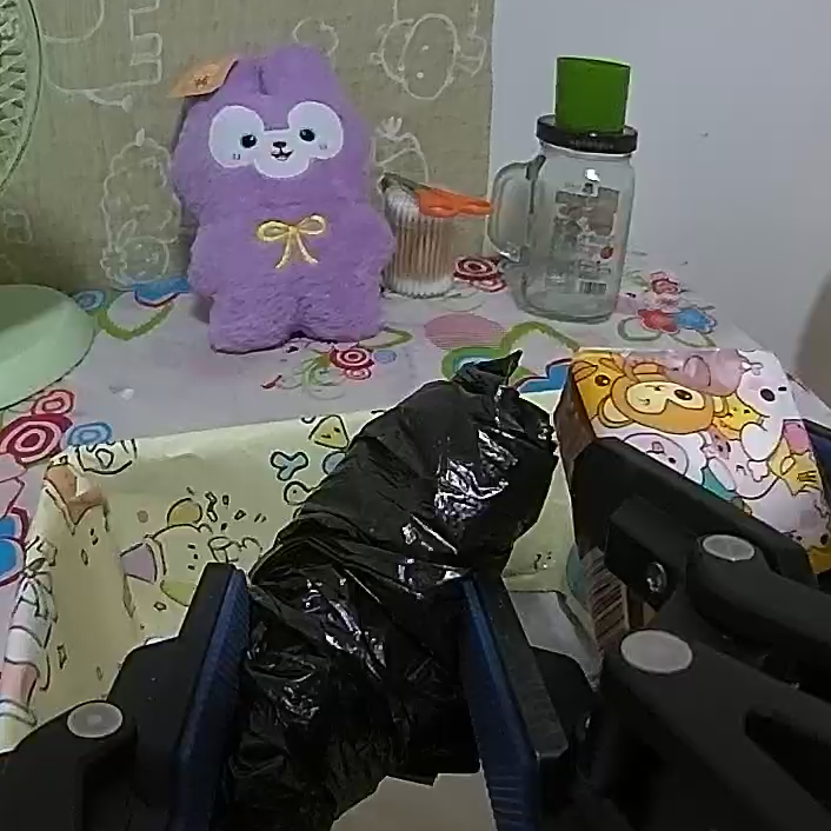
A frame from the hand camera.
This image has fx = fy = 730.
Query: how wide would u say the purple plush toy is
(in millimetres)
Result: Approx. 117 millimetres.
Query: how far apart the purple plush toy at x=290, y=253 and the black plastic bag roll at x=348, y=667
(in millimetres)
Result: Approx. 372 millimetres.
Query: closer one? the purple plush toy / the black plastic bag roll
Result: The black plastic bag roll.
